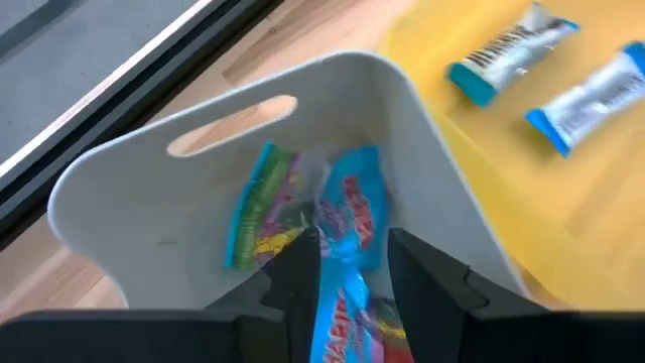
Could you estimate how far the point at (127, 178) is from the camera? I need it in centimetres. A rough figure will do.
Maybe 13 cm.

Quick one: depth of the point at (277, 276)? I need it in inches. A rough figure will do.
It's roughly 3 in from the lens.

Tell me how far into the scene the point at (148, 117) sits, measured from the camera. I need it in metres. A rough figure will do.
That's 0.20 m.

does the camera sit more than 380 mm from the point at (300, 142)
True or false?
False

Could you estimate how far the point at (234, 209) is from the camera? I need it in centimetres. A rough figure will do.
Around 19 cm.

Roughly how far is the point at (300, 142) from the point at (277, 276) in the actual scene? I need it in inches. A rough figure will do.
Best guess: 4 in.

